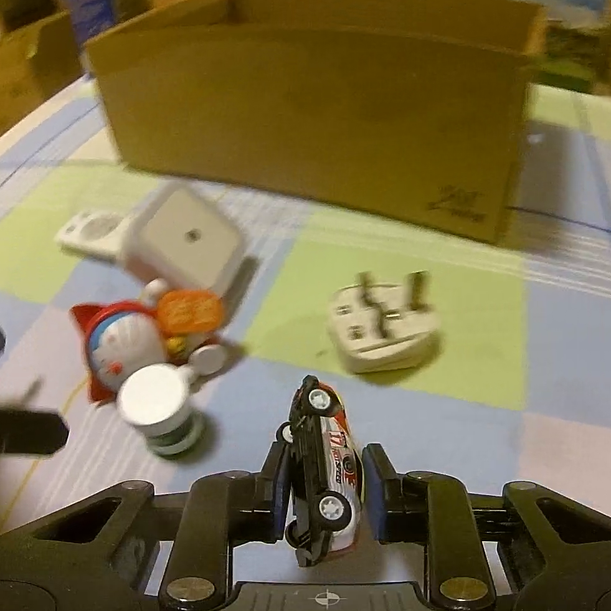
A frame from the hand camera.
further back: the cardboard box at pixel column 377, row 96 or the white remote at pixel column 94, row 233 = white remote
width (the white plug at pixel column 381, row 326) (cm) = 5.3
